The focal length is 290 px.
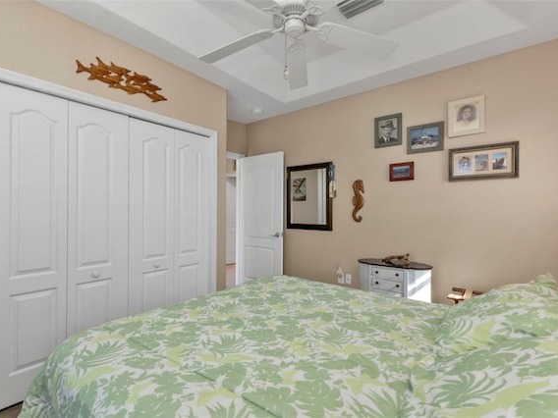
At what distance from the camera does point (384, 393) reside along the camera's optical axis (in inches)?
32.1

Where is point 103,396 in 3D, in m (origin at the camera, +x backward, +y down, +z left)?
(-0.84, 0.53, 0.50)

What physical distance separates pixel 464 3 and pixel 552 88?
3.20ft

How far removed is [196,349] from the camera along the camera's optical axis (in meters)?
1.08

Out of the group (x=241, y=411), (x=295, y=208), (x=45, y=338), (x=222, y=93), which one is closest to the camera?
(x=241, y=411)

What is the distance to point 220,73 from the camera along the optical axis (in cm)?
288

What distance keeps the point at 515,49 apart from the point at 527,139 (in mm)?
770

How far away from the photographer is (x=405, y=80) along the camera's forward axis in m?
2.99

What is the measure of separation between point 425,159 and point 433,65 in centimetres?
86

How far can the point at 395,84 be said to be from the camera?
3.06 metres

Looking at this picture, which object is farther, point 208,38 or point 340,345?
point 208,38

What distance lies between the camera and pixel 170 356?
103 centimetres

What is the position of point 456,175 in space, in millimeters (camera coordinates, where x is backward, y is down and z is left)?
(-2672, -314, -1643)

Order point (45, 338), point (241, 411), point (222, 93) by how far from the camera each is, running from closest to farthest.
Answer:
point (241, 411)
point (45, 338)
point (222, 93)

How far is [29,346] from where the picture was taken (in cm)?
194

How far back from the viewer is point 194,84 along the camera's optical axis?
2.90 metres

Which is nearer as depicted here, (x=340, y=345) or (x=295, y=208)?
(x=340, y=345)

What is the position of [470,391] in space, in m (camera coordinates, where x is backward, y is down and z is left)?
(-0.68, 0.43, -0.45)

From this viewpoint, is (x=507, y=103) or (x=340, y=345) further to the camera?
(x=507, y=103)

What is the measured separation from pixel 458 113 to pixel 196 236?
9.09 ft

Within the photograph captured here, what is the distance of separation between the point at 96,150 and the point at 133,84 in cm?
64

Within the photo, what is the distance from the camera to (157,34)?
2.28m

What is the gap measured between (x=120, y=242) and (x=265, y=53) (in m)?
2.34
